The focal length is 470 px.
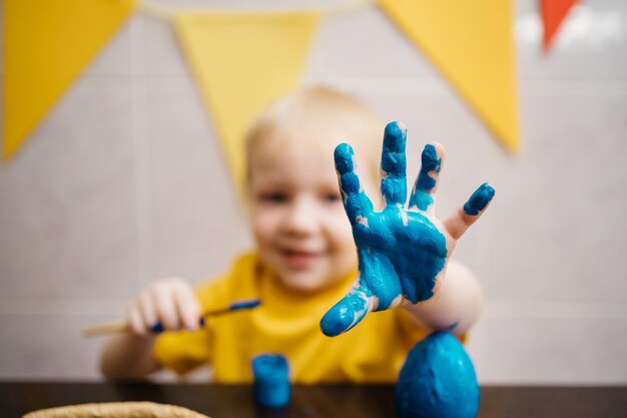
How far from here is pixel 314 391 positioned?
0.57m

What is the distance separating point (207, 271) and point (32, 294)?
0.38 meters

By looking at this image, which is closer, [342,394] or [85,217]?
[342,394]

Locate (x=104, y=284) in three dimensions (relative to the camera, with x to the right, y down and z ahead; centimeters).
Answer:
(-45, 16, 101)

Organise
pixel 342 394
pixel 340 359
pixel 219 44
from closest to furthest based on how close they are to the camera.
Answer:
pixel 342 394 → pixel 340 359 → pixel 219 44

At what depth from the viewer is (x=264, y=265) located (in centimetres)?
81

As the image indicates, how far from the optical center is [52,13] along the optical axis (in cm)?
93

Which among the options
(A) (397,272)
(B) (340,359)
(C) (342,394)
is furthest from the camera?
(B) (340,359)

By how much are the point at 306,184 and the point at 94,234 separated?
57cm

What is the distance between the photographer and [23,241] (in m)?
1.01

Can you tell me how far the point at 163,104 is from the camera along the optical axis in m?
0.97

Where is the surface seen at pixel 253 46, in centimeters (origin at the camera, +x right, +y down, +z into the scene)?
(-12, -32, 93)

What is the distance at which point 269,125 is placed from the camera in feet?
2.34

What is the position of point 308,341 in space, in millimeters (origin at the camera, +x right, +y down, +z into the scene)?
(-7, 199, 715)

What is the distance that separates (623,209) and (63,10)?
47.2 inches

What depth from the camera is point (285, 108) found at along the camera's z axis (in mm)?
727

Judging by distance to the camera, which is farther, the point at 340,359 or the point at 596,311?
the point at 596,311

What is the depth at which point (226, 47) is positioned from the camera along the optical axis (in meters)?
0.93

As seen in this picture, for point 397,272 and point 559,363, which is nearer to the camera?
point 397,272

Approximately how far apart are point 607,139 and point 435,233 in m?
0.78

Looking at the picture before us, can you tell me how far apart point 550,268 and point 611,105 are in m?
0.35

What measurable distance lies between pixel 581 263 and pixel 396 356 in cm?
56

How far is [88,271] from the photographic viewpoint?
101 centimetres
